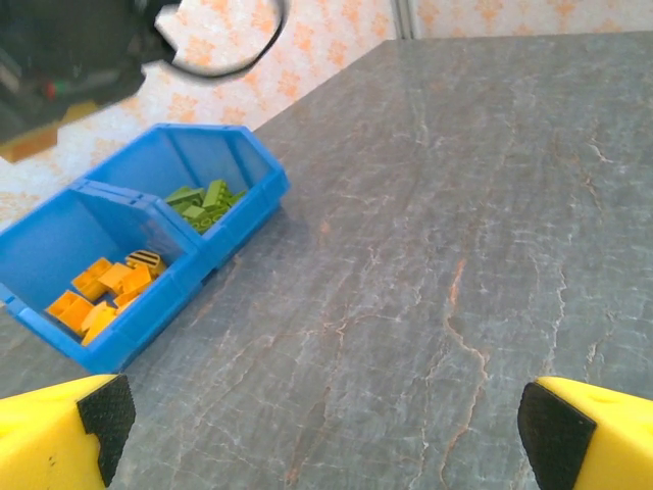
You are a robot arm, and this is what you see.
range to the bin at (133, 337) from gripper tips (cm): 35.3
